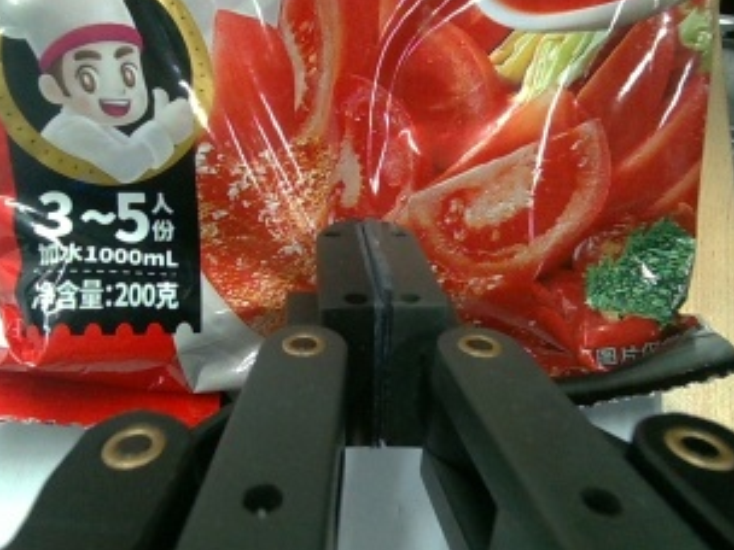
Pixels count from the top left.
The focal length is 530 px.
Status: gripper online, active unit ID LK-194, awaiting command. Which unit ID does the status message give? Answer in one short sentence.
The active unit ID is LK-194.
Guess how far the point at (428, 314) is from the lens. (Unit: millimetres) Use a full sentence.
The point at (428, 314) is at a depth of 84 mm.
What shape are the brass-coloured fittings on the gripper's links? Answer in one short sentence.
They are round rings with a hole in the middle.
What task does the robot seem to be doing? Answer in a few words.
Possibly picking up a food packet
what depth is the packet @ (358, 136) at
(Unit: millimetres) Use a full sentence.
The packet @ (358, 136) is at a depth of 115 mm.
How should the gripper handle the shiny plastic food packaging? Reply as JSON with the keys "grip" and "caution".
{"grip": "gentle but firm", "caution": "avoid puncturing or tearing the plastic"}
